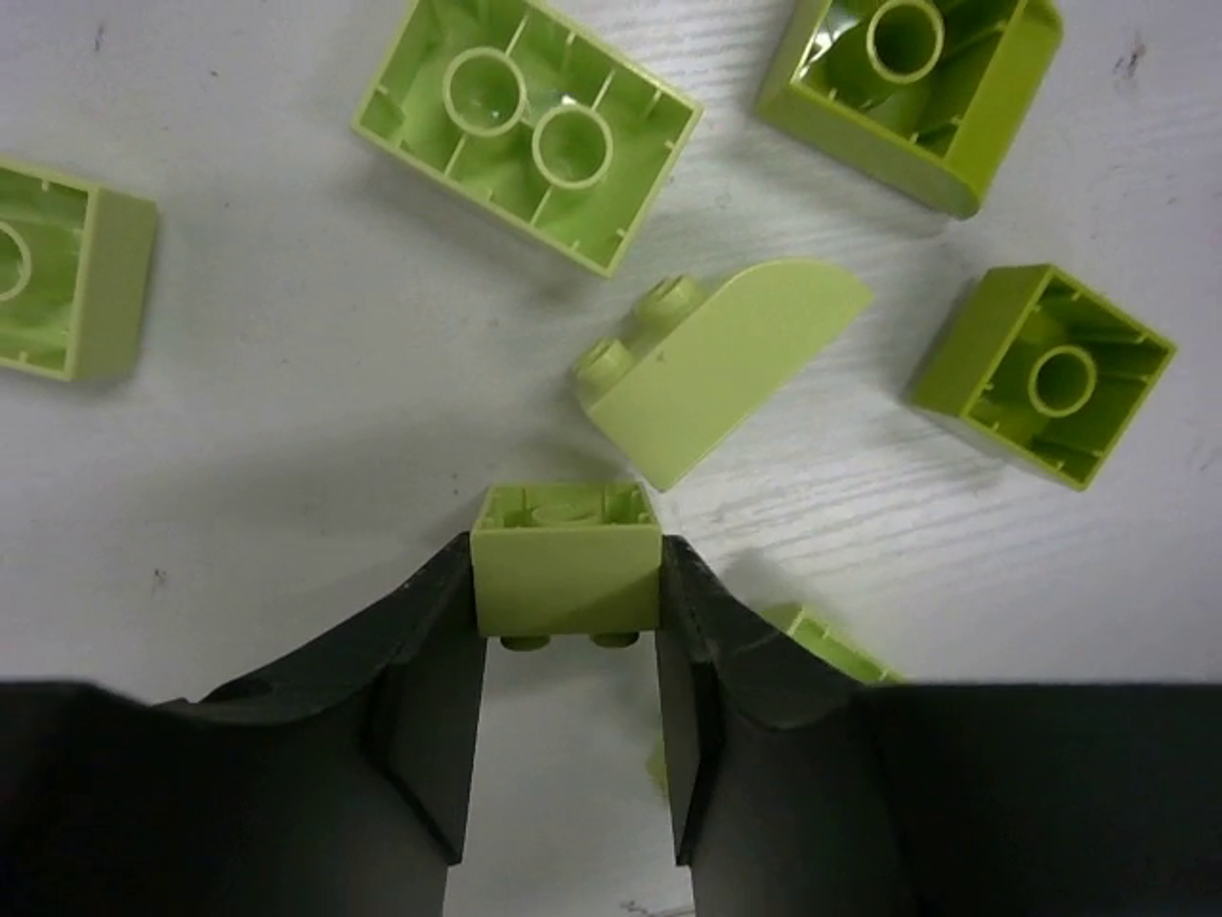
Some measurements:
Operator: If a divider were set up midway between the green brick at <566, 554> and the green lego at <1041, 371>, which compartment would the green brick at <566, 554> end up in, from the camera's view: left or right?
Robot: left
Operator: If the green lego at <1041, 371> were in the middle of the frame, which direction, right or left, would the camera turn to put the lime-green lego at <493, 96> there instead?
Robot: left
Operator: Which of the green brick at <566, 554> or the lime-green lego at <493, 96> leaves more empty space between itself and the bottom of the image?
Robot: the lime-green lego
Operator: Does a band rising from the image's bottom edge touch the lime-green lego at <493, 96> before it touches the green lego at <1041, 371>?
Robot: no
